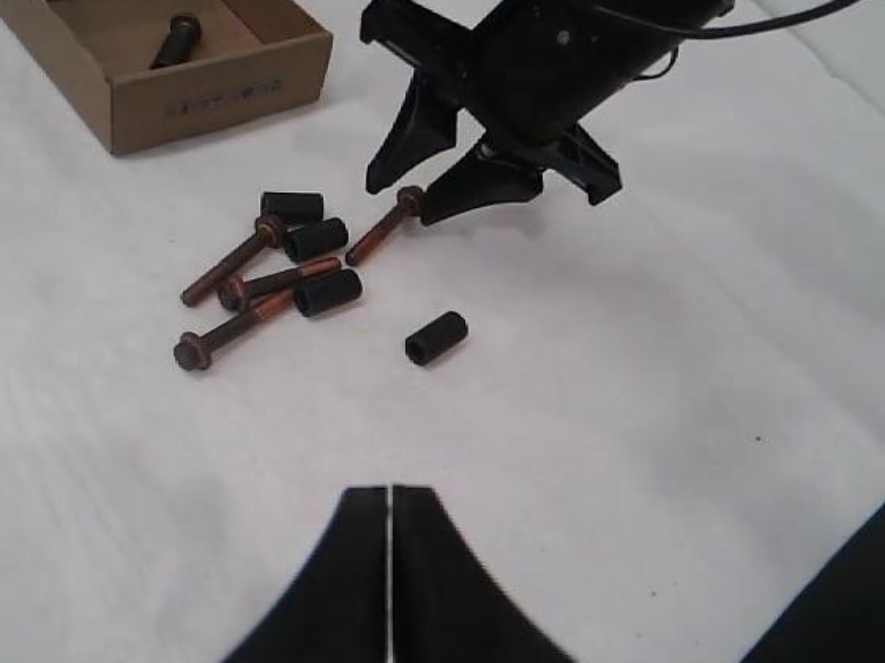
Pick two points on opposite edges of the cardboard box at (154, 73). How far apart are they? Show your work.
True span ≈ 15.7 cm
Edges: (48, 73), (325, 73)
Apparent span = 325 − 48 = 277 px
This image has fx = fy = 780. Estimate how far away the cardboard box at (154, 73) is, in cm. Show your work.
Distance from the camera = focal length × true span / apparent span = 780 × 15.7 / 277 = 44.2 cm
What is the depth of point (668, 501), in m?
0.40
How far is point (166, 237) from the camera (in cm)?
40.7
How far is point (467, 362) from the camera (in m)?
0.41
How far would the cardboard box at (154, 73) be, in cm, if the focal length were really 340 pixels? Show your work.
Distance from the camera = focal length × true span / apparent span = 340 × 15.7 / 277 = 19.3 cm
